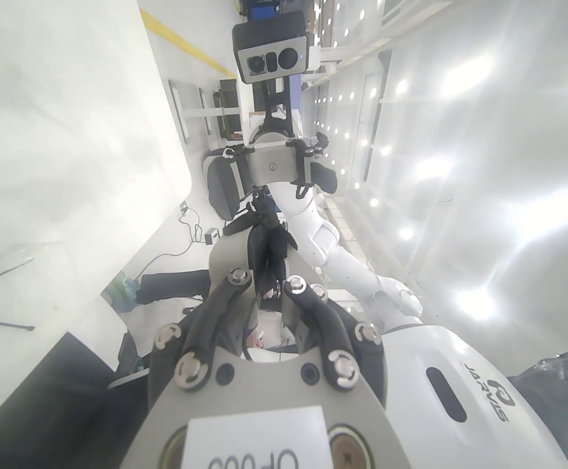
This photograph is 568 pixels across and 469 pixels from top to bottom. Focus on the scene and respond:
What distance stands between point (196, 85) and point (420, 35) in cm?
483.3

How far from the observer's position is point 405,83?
436.4cm

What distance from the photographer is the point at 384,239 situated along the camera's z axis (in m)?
5.219

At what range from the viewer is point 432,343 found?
1.229 feet

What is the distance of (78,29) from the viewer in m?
0.274

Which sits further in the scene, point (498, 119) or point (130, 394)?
point (498, 119)

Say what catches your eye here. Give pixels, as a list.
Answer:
- zip tie (262, 208)

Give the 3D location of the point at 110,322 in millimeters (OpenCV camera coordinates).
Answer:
(-540, 296, 656)

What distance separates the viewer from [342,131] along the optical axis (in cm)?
622.7

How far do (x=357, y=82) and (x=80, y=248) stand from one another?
7344 millimetres

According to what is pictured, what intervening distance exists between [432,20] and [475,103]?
201.0 centimetres

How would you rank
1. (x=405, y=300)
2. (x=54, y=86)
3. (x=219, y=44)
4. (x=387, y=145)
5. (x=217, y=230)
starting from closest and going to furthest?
(x=54, y=86)
(x=405, y=300)
(x=217, y=230)
(x=219, y=44)
(x=387, y=145)

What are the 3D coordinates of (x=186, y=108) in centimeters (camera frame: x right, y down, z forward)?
(-85.8, -123.5, 196.1)

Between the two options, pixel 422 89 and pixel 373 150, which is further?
pixel 373 150

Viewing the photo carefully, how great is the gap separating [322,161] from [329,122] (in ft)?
23.581

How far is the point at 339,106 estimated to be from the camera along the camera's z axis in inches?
238.80

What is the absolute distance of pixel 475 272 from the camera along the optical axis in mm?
3362

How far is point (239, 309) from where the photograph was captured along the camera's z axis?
0.270ft
